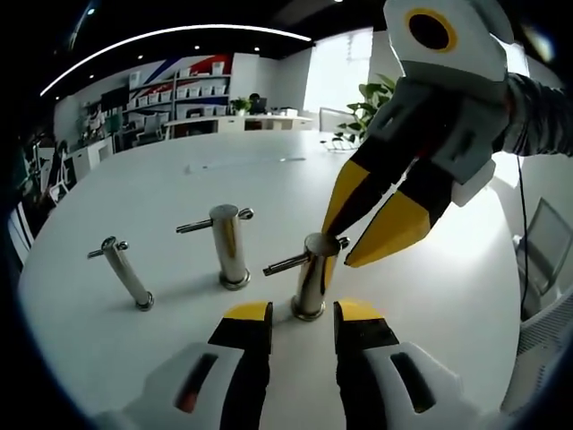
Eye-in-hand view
The distance between the lens and the spot at pixel (218, 121) is 2303mm.
In this image, the depth of the spot at pixel (380, 251) is roughly 86mm.
When the spot at pixel (238, 168) and the spot at pixel (294, 288) are compared by camera distance, the farther is the spot at pixel (238, 168).
The distance separating the spot at pixel (218, 121) and the spot at pixel (258, 68) is roughly 3305mm.
From where the picture was taken, the spot at pixel (258, 68) is about 4017mm away.
The spot at pixel (245, 244) appears at a camera distance of 188mm.
The estimated distance from the spot at pixel (380, 251) to the spot at pixel (294, 288) is 88mm.
